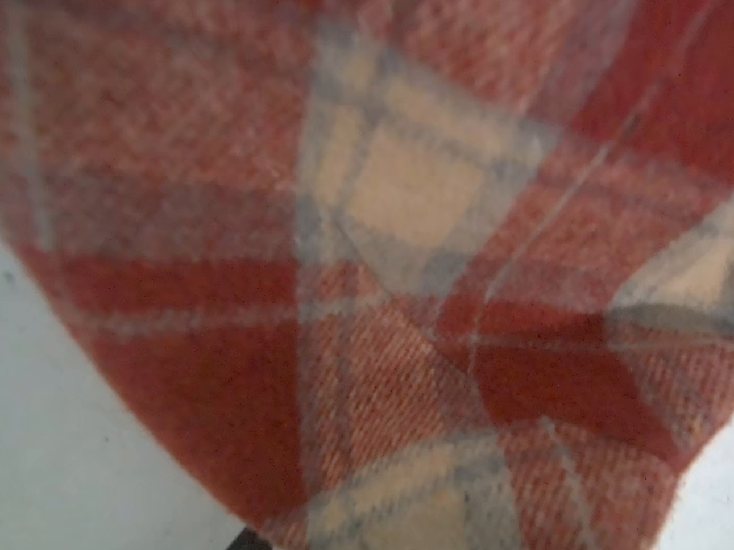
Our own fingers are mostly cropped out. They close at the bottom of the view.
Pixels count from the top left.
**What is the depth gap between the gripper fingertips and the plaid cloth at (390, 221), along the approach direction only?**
0.020 m.

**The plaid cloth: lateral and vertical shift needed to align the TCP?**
0.001 m to the right, then 0.068 m up.

